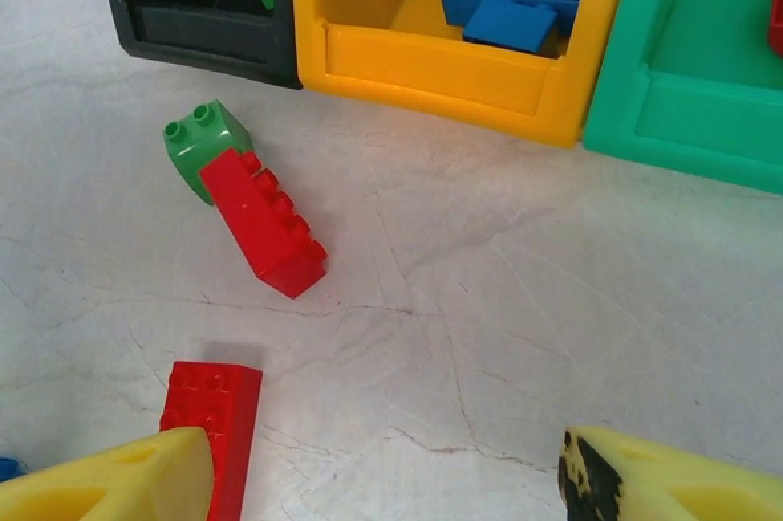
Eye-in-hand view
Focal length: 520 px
### Based on the hand-eye camera, up or down to aim at the green lego at pixel <210, 130>?
a. up b. down
a

### Which is closer to the end-of-arm tool, the red lego at pixel <278, 245> or the orange container at pixel <374, 36>?
a. the orange container b. the red lego
b

### Please state the horizontal and vertical adjustment that aligns the gripper's axis with the black container at pixel <157, 0>.
a. right: 12.1 cm; up: 7.4 cm b. left: 12.1 cm; down: 7.4 cm c. right: 12.1 cm; down: 7.4 cm d. left: 12.1 cm; up: 7.4 cm
d

### Tell me how much farther the gripper must advance to line up with the green lego at pixel <210, 130>.
a. 17.3 cm b. 9.3 cm c. 5.1 cm d. 31.9 cm
a

### The green lego at pixel <210, 130> right of the gripper?
a. Yes b. No
b

### Moving forward 16 cm along where it's aimed, does the hand stay short of the black container at pixel <157, 0>?
a. No b. Yes
b

